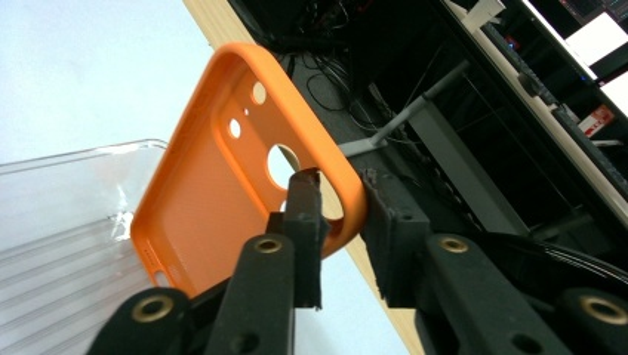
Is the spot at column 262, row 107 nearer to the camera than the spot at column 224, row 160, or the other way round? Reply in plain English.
The spot at column 262, row 107 is nearer the lens.

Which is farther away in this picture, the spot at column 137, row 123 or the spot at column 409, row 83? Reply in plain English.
The spot at column 409, row 83 is farther.

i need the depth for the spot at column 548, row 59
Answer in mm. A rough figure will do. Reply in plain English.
Maybe 1205 mm.

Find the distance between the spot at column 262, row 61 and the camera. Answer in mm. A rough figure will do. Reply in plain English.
85 mm or so.

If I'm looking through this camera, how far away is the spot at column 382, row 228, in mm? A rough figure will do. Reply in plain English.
Estimated at 76 mm.

